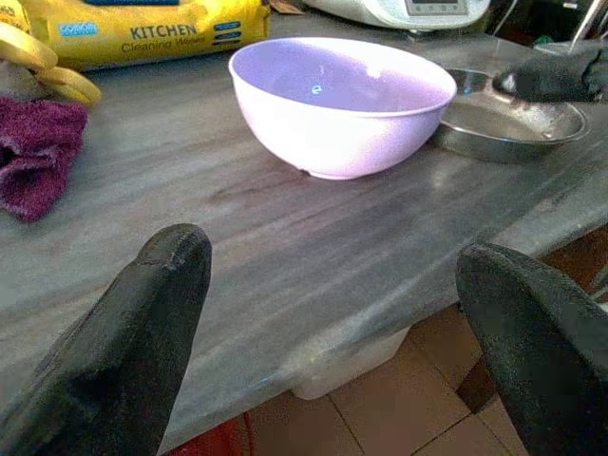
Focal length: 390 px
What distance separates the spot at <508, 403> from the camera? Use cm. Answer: 7.9 centimeters, roughly.
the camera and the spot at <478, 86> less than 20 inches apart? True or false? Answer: true
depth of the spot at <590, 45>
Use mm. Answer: Somewhere near 702 millimeters.
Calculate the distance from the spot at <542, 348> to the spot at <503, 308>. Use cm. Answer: Approximately 1.3 centimeters.
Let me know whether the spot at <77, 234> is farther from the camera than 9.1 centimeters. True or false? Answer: true
